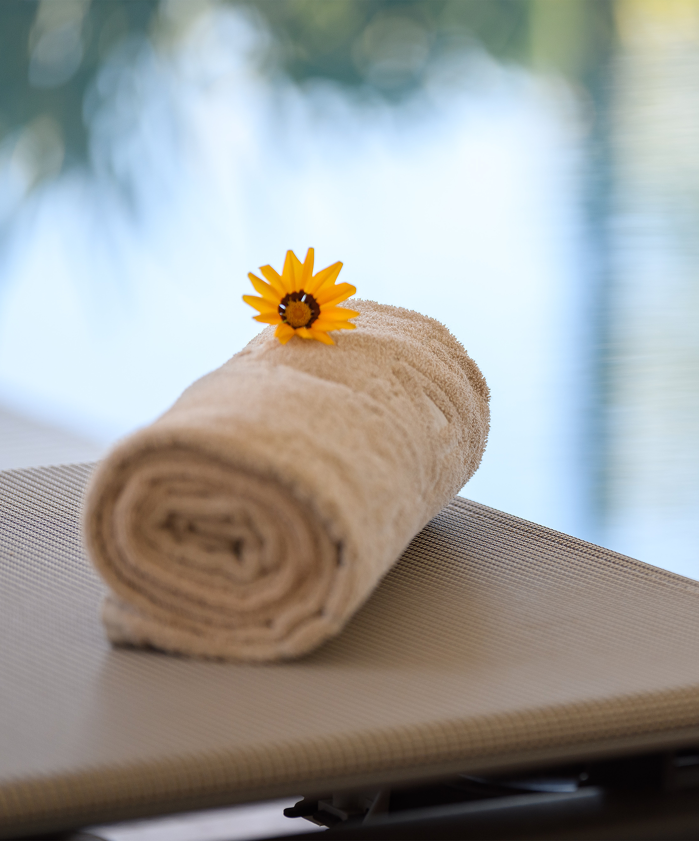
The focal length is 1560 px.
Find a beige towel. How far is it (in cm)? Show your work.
Location: (283, 488)
Edge pixels: (104, 619), (468, 356)
Size in pixels = √((468 - 104)² + (619 - 356)²) = 449 px
Physical size ≈ 23.3 cm
Depth = focal length · physical size / size in pixels = 1560 · 23.3 / 449 = 81.0 cm
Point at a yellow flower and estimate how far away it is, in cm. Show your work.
Location: (302, 299)
Edge pixels: (243, 295), (358, 314)
Size in pixels = √((358 - 243)² + (314 - 295)²) = 117 px
Physical size ≈ 7.0 cm
Depth = focal length · physical size / size in pixels = 1560 · 7.0 / 117 = 93.3 cm
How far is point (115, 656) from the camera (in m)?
0.819
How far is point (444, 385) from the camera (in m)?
0.961
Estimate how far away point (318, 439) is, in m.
0.807
